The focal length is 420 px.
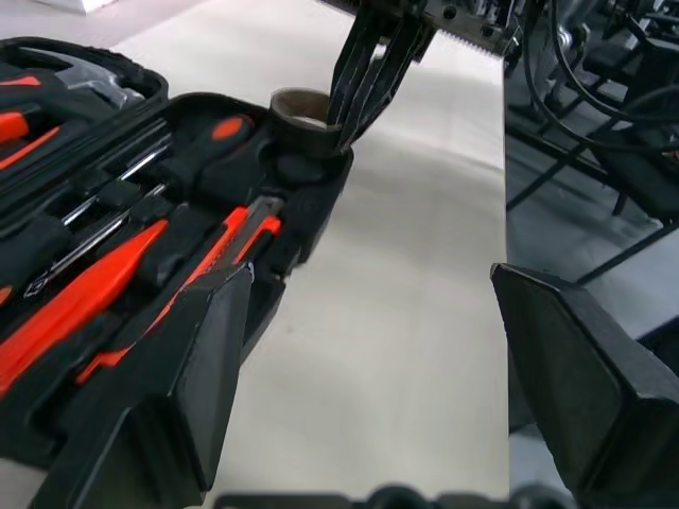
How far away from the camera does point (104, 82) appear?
291mm

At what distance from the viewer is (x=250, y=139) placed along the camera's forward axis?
27.1cm

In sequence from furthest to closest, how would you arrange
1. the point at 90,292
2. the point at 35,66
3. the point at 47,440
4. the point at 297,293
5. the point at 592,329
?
the point at 35,66
the point at 297,293
the point at 90,292
the point at 47,440
the point at 592,329

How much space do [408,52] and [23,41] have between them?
0.277m

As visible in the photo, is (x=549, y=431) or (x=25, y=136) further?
(x=25, y=136)

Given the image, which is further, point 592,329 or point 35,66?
point 35,66

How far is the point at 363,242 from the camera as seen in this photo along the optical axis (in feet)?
0.846

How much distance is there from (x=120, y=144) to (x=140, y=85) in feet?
0.266

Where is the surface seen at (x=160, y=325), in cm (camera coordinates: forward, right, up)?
(7.2, -3.1, -1.2)

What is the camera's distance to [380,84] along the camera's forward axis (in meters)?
0.243

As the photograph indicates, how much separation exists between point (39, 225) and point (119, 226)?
0.109 feet

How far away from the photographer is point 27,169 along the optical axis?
21.0 cm

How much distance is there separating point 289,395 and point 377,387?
1.59 inches

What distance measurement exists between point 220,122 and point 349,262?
129 millimetres

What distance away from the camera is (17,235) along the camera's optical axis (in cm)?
18.6

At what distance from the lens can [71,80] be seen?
0.283m

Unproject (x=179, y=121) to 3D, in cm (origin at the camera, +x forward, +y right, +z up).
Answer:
(28.4, -10.8, 9.3)

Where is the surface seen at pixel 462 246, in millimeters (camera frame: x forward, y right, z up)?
(271, 79, 7)

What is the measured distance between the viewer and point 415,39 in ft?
0.733

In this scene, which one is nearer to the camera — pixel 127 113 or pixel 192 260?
pixel 192 260

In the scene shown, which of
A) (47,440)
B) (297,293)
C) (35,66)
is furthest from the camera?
(35,66)

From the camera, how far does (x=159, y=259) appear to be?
197mm

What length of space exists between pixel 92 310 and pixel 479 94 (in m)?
0.420
